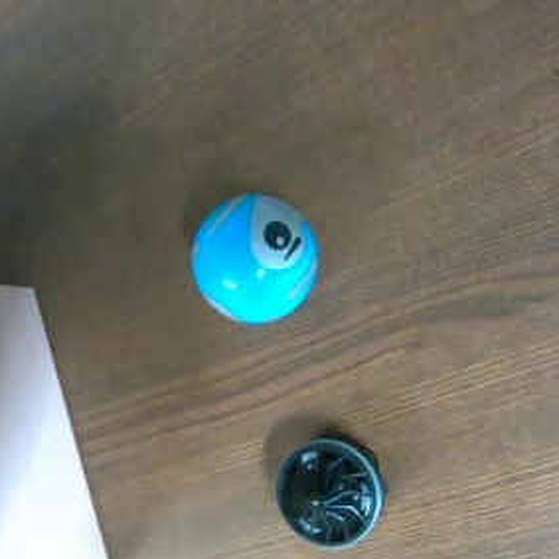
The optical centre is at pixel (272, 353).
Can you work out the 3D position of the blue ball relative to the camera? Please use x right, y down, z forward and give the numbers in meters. [-0.008, -0.043, 0.281]
